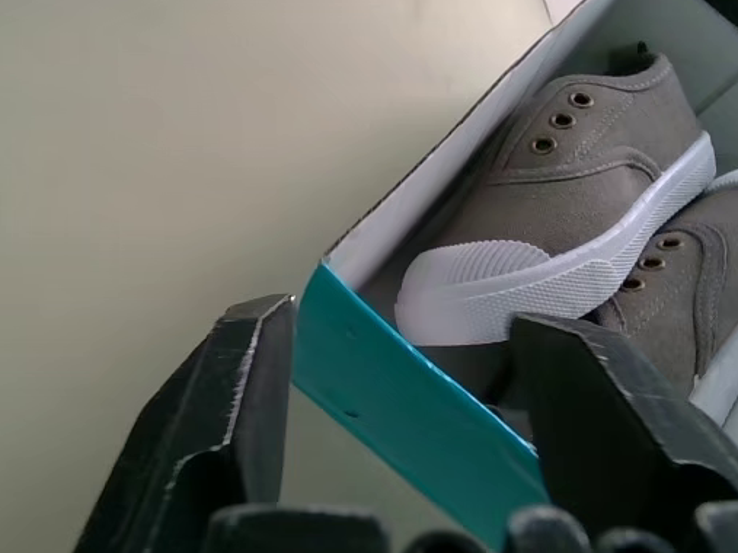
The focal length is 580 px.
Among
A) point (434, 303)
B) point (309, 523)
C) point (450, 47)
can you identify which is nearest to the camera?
point (309, 523)

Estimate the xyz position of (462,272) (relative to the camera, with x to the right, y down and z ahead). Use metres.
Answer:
(0.026, -0.001, 0.163)

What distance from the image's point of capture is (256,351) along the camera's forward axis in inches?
2.88

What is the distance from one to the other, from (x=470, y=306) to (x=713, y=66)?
0.153 m

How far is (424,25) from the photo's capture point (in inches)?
11.75

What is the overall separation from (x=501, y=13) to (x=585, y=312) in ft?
0.720

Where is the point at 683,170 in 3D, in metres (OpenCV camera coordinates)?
(0.106, -0.036, 0.195)

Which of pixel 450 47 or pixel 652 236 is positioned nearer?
pixel 652 236

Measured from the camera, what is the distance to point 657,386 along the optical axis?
0.070 m

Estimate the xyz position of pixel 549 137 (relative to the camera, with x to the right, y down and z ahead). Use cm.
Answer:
(5.9, -4.5, 18.8)

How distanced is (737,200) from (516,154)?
75 millimetres

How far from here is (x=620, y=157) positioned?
0.185m

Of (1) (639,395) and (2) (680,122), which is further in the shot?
(2) (680,122)

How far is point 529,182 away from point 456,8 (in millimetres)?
174

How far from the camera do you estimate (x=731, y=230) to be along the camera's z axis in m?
0.183

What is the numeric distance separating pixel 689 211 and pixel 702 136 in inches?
1.29

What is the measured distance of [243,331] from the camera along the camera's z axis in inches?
3.02

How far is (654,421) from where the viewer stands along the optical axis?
0.064 m

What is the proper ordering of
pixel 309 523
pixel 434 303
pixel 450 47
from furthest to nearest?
pixel 450 47
pixel 434 303
pixel 309 523

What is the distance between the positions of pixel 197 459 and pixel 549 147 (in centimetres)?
15.8

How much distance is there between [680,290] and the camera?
0.174 meters

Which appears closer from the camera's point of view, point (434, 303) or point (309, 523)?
point (309, 523)

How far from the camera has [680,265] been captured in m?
0.177
